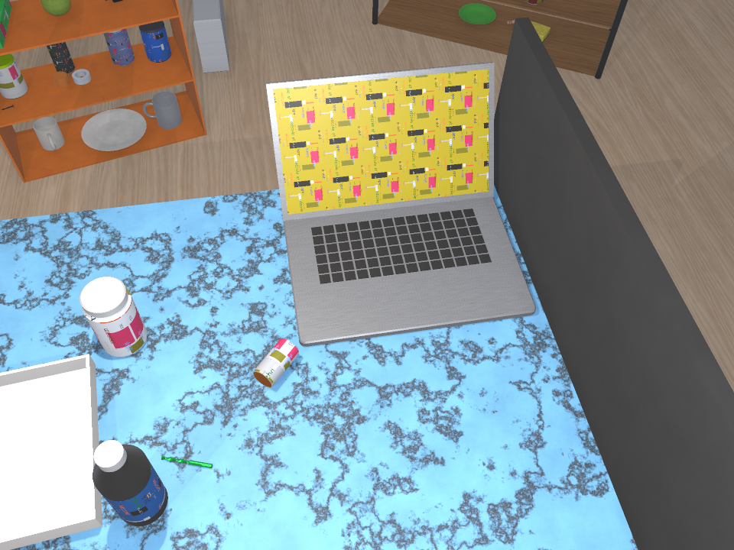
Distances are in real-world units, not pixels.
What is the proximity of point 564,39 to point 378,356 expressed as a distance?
2031 millimetres

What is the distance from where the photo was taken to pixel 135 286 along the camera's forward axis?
1.022m

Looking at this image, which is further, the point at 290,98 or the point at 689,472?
the point at 290,98

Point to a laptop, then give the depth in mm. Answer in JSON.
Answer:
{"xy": [393, 203], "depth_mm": 1108}

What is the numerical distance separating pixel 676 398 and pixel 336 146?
607mm

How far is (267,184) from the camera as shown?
2.098 metres

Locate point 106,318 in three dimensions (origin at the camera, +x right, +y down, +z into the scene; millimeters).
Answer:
(-331, 56, 874)

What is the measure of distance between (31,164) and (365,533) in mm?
1790

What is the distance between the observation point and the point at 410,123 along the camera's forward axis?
3.479ft

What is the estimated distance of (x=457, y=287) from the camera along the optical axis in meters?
1.017

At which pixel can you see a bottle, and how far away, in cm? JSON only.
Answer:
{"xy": [129, 483], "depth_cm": 73.0}

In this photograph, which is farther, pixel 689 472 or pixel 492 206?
pixel 492 206

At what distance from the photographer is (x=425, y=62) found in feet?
8.138

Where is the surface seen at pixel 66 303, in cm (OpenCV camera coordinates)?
(-43.9, 4.2, 100.1)

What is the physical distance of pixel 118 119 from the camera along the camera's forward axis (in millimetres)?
2248

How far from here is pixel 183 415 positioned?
0.898m

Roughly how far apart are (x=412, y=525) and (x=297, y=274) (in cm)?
39.7

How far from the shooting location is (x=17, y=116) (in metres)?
1.937

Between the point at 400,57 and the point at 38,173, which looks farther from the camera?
the point at 400,57
